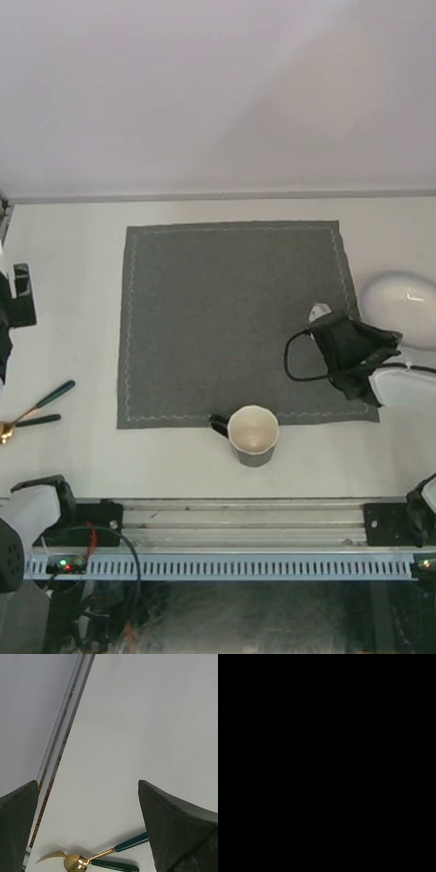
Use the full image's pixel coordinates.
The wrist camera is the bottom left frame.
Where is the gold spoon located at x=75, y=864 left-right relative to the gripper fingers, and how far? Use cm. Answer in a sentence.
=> The horizontal offset in the image from the tool tip to the gold spoon located at x=75, y=864 is 2.4 centimetres to the left.
